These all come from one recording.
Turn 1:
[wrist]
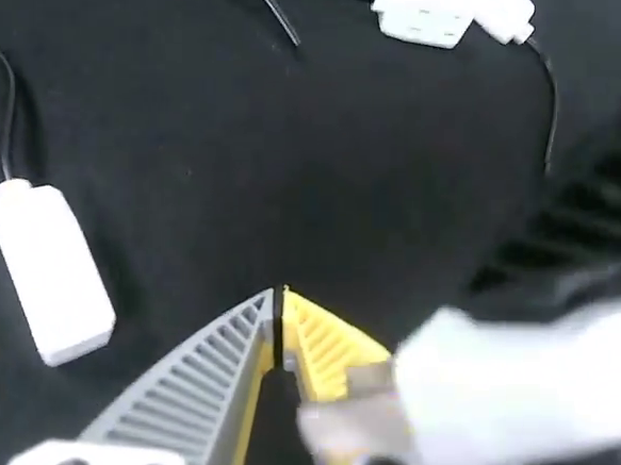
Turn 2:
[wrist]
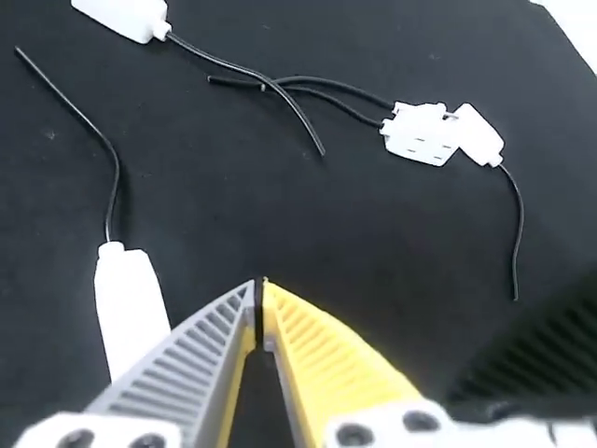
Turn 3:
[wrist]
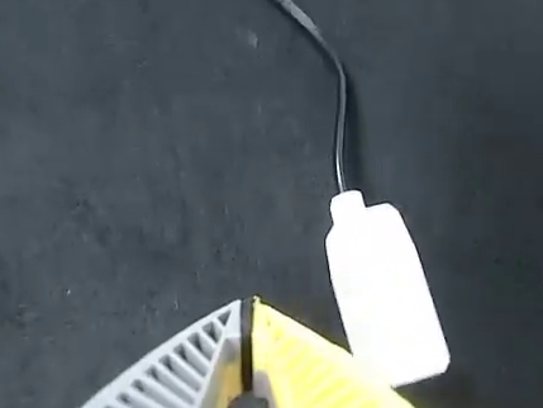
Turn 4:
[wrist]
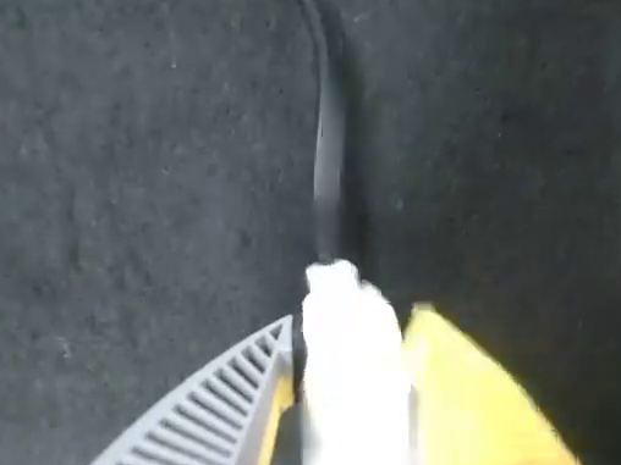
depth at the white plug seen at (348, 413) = 10.9 cm
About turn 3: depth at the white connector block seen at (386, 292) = 16.0 cm
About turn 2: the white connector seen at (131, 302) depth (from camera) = 16.9 cm
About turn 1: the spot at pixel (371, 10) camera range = 29.8 cm
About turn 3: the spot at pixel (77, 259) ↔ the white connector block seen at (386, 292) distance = 10.0 cm
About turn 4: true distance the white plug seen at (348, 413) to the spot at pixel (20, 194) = 9.3 cm
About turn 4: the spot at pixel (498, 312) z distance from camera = 14.2 cm
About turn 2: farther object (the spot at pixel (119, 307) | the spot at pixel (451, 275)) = The spot at pixel (451, 275)
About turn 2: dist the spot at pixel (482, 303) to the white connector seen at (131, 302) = 21.8 cm
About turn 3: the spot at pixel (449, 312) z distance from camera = 18.4 cm
